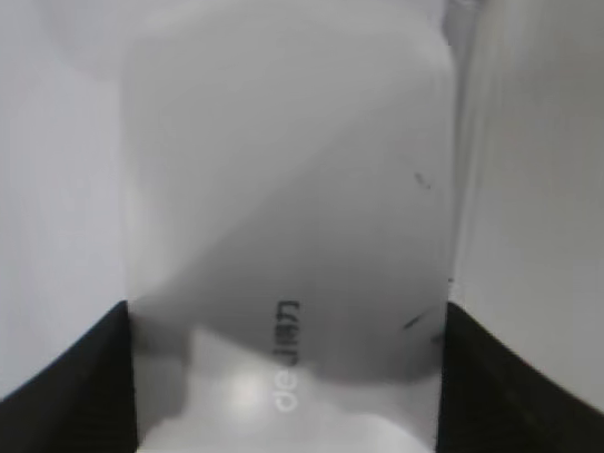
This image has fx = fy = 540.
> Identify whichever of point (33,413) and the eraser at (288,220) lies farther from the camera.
the eraser at (288,220)
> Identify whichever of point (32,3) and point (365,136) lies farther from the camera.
point (32,3)
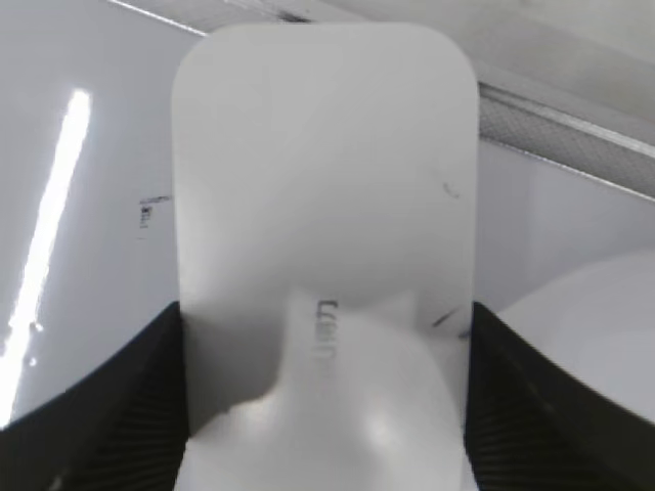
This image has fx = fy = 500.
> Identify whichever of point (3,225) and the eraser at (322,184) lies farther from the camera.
point (3,225)
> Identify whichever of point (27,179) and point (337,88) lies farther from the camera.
point (27,179)
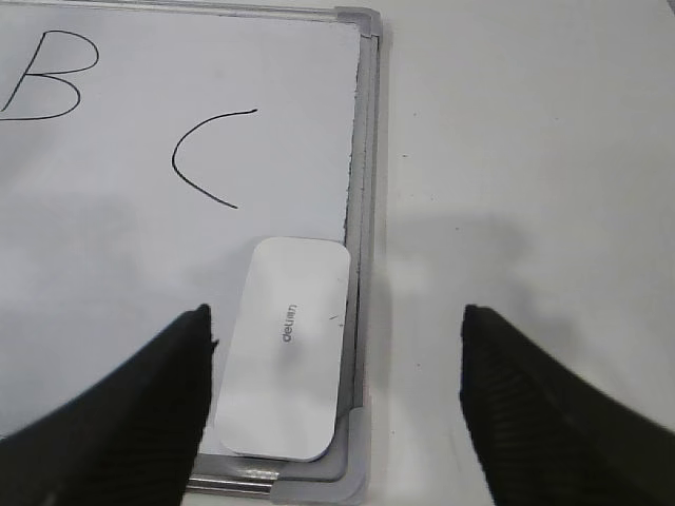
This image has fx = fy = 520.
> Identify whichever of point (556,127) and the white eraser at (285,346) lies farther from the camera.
point (556,127)
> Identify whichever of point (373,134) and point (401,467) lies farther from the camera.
point (373,134)
